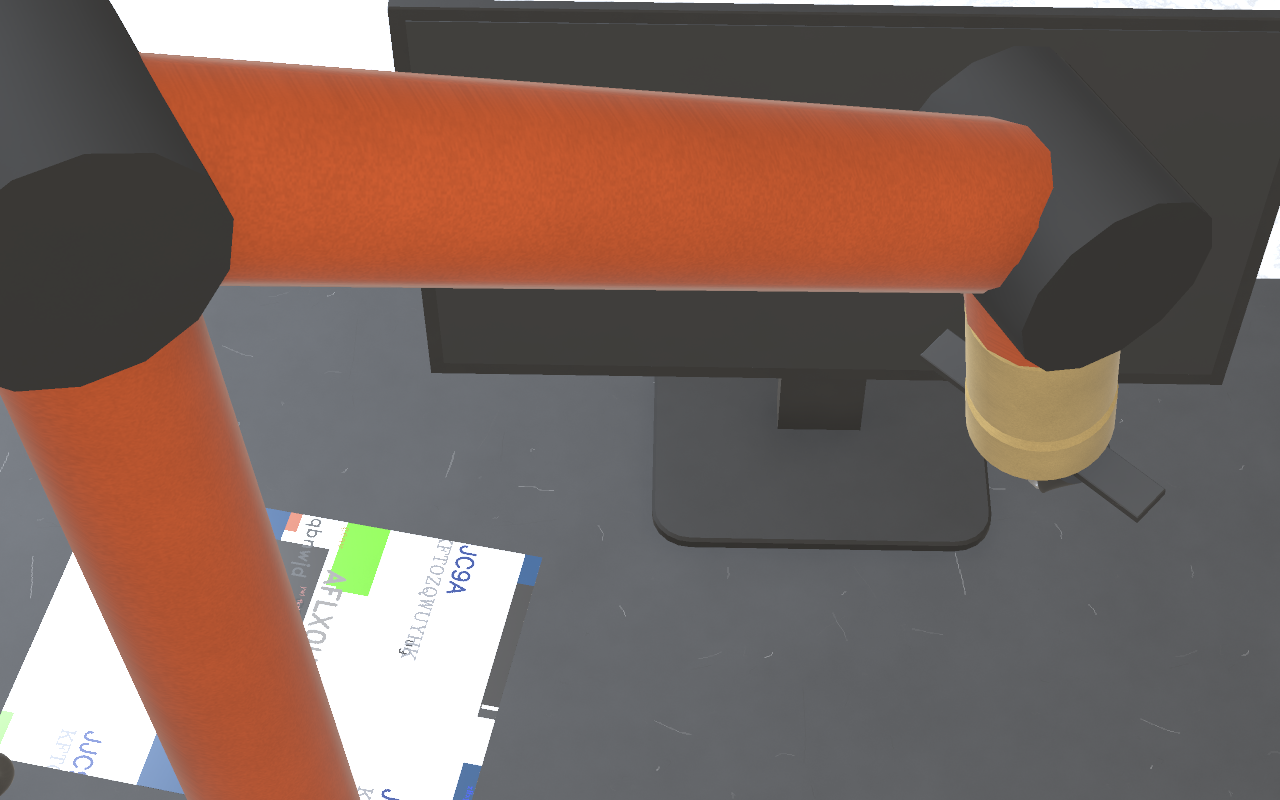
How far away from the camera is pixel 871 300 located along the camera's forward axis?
54.67 inches

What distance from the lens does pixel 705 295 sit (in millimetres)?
1388

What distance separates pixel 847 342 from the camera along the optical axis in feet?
4.662

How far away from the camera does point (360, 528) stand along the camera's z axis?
1.473 metres

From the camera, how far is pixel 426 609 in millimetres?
1435

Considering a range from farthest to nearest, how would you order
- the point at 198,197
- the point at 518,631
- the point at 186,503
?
the point at 518,631 → the point at 186,503 → the point at 198,197

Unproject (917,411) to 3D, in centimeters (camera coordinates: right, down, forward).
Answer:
(18.6, 0.8, 151.9)

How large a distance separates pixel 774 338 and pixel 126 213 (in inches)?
32.54

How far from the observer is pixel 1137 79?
1.237m

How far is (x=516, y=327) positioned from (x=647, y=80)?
0.229 m

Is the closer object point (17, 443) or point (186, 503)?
point (186, 503)

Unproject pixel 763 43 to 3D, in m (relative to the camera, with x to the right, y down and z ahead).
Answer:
(0.067, -0.192, 1.222)

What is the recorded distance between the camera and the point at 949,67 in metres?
1.233

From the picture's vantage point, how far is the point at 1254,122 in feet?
4.139

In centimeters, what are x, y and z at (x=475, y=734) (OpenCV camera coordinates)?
(-10.0, 20.3, 138.0)

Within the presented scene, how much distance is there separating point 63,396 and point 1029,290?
37.1 centimetres

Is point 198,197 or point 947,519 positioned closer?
point 198,197

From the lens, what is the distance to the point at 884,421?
4.965ft

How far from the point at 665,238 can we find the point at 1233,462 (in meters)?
0.839

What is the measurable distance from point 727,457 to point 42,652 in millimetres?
454

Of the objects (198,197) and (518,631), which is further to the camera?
(518,631)

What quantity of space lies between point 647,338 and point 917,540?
218mm

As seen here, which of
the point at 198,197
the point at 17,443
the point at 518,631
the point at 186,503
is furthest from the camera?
the point at 17,443
